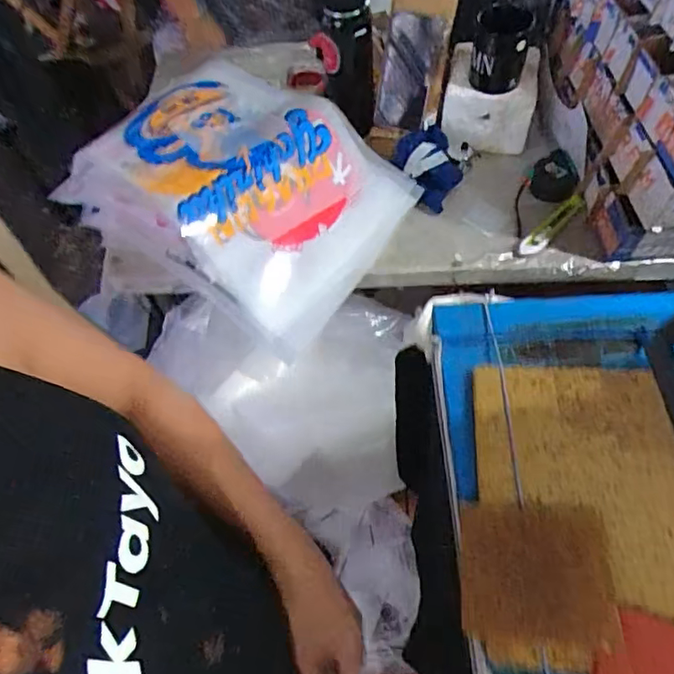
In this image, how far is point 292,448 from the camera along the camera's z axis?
3.385 feet

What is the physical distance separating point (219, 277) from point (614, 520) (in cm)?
57.8

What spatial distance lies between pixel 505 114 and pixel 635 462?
0.67m

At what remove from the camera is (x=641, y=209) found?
2.552 feet

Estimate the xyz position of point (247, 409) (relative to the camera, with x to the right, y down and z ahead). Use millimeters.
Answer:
(-174, 141, 1069)

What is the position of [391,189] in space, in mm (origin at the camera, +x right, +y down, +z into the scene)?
(90, -244, 902)

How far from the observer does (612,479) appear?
18.83 inches

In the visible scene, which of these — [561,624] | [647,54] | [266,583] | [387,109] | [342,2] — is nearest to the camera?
[561,624]

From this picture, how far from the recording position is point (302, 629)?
19.02 inches

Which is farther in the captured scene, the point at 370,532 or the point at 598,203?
the point at 370,532

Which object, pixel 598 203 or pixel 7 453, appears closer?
pixel 7 453

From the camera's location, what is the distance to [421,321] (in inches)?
23.92

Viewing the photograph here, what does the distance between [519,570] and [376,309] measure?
25.52 inches

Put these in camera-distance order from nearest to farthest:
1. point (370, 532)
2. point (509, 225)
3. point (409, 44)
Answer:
point (509, 225)
point (409, 44)
point (370, 532)

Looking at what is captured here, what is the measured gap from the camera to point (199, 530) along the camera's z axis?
45.6 centimetres

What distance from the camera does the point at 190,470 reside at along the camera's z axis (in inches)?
18.75

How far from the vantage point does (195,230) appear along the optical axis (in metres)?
0.77

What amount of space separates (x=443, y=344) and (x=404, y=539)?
0.97 meters

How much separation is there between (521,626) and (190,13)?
58.54 inches

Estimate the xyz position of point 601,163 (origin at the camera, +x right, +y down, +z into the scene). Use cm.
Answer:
(40.8, -26.8, 84.5)

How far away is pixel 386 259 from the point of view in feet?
2.89

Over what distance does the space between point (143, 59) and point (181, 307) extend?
5.556 ft

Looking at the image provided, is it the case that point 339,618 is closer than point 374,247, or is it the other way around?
point 339,618
